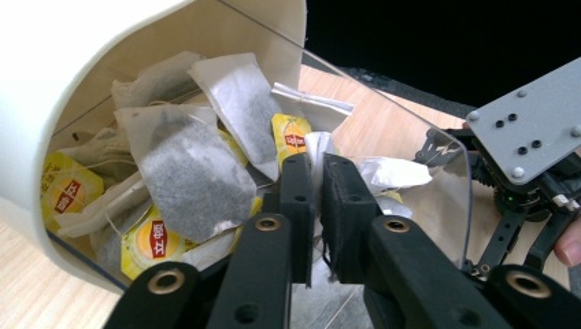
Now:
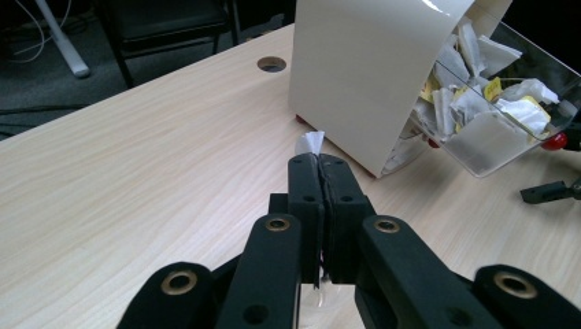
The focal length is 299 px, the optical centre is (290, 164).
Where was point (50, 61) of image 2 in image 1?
out of view
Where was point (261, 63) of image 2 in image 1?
hidden
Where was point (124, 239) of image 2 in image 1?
out of view
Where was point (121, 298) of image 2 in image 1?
out of view
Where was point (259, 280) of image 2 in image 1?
on the gripper
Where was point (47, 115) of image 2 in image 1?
out of view
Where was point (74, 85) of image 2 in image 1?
out of view
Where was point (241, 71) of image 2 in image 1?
out of view
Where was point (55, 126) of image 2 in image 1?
out of view
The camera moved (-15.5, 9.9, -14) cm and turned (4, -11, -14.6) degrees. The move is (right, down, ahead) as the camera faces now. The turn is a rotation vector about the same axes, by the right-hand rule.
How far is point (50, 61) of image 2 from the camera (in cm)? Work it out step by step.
Same point in image 1: out of view, so can't triangulate
Depth by eye ≈ 157.4 cm
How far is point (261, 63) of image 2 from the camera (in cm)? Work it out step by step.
Same point in image 1: hidden, so can't triangulate
Depth by eye ≈ 52.0 cm
